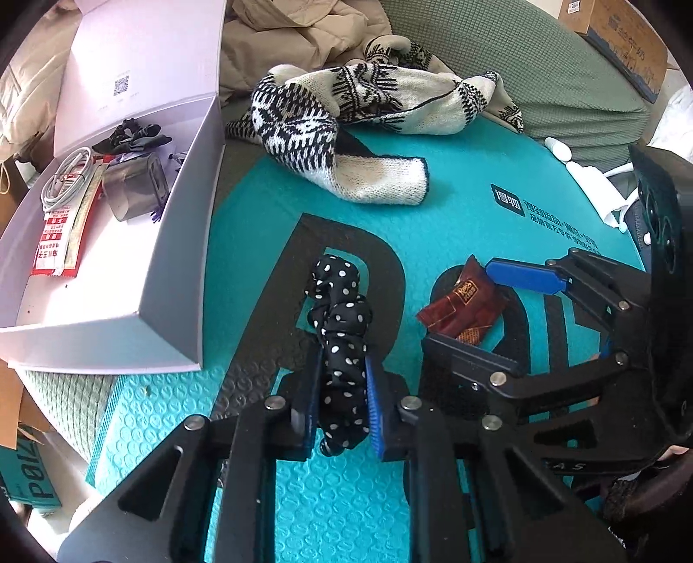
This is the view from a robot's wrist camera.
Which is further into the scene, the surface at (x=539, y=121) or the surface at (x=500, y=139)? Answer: surface at (x=539, y=121)
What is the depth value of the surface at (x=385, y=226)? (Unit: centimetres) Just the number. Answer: 18.8
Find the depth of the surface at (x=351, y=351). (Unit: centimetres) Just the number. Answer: 11.1
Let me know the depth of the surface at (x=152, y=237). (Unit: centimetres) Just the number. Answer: 15.7
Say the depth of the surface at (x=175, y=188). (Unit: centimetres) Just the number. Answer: 10.9
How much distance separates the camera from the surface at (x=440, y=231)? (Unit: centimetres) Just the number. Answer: 19.3
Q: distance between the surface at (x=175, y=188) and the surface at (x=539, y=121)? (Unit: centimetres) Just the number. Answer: 70.1
